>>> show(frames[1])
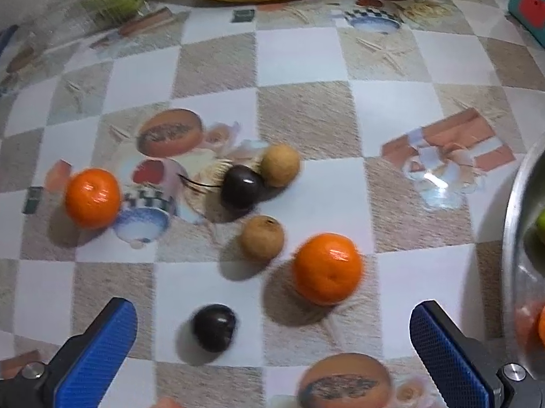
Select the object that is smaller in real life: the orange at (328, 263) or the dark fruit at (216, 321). the dark fruit
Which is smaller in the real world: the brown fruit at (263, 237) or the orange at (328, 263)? the brown fruit
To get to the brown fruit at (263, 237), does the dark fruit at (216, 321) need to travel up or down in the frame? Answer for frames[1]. up
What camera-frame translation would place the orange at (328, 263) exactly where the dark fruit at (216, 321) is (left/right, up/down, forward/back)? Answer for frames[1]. left: 5.6 cm, down: 3.3 cm and forward: 0.8 cm
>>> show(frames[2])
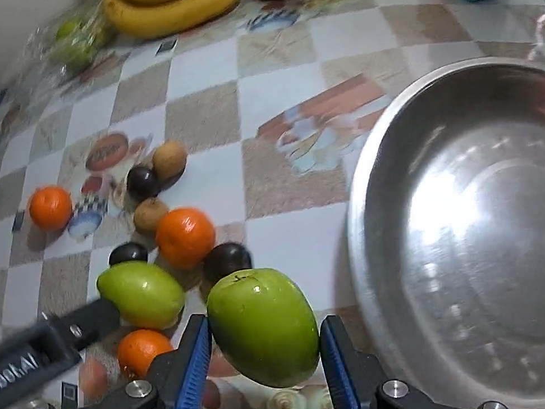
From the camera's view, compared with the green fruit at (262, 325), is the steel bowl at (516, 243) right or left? right
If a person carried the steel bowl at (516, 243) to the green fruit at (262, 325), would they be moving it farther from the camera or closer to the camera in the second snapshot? closer
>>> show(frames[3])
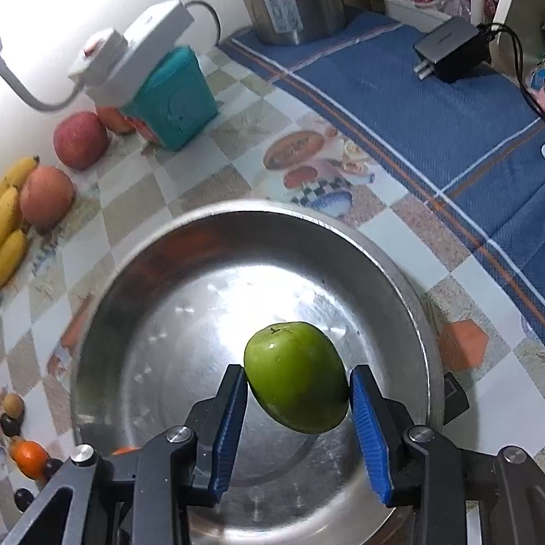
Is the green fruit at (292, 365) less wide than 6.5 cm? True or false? true
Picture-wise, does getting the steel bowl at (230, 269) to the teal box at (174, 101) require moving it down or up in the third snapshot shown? up
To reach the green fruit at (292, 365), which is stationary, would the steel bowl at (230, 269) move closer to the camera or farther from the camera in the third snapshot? closer
